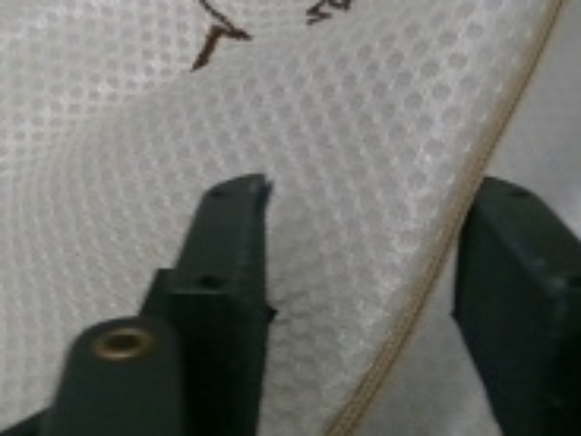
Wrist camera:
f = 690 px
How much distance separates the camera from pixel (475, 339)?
9.1 cm
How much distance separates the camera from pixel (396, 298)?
9.0 cm
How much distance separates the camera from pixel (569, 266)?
7.4 cm
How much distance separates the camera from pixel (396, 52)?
11.4 cm
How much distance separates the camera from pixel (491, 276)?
8.6 cm
